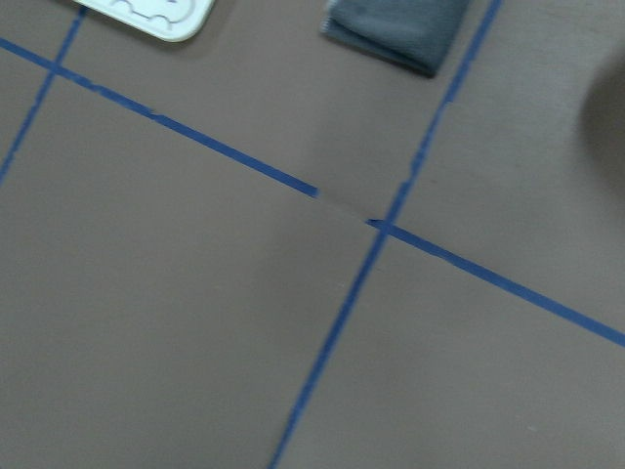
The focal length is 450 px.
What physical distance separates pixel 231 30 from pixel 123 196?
7.97 inches

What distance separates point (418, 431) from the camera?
0.39m

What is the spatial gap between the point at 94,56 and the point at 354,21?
283 millimetres

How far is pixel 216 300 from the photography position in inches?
17.15

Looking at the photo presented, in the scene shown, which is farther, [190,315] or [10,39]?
[10,39]

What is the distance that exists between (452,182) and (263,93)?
7.94 inches

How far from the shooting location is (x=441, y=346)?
0.39m

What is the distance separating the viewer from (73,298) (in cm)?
46.5

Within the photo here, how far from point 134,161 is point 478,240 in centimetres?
34.6

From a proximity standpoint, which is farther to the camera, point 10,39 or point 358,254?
point 10,39

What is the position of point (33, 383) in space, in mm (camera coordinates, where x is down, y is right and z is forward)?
(156, -290, 466)

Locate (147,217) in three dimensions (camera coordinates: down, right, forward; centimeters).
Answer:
(-1.6, -16.8, 45.7)

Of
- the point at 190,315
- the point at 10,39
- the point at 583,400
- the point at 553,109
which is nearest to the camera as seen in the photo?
the point at 583,400

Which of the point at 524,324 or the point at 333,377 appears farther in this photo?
the point at 333,377

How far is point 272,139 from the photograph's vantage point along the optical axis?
440 mm

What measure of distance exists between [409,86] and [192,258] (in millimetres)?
264

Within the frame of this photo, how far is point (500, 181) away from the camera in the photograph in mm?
396

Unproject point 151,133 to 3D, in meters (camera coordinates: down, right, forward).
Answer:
(-0.103, -0.167, 0.465)

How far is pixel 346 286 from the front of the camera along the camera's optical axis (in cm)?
41.4

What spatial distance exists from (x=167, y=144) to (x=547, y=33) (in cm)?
37.2

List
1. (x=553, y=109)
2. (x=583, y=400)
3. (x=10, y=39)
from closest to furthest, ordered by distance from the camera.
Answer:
(x=583, y=400) < (x=553, y=109) < (x=10, y=39)

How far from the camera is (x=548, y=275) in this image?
0.38 metres

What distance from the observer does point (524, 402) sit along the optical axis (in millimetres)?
377
